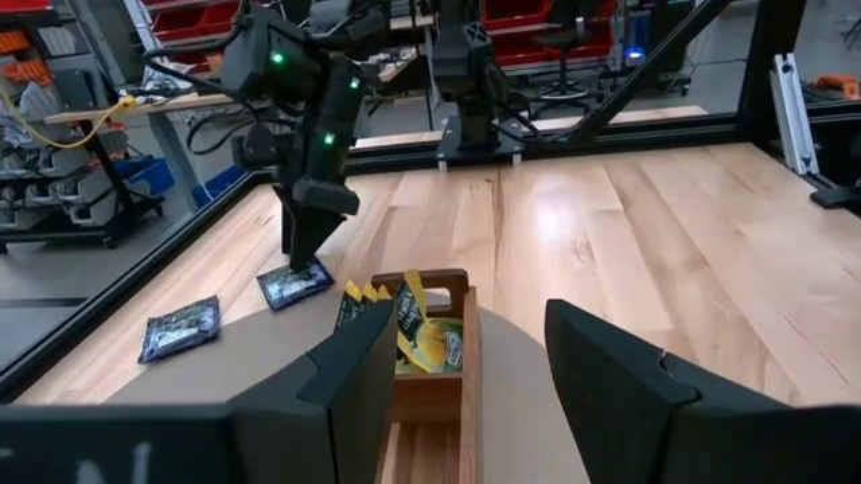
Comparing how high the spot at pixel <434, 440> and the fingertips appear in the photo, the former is lower.
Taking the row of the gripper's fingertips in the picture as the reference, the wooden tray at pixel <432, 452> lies below it.
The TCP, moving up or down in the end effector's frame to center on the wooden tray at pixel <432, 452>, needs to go 6 in down.
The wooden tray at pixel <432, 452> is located 7 in from the end effector's fingertips.
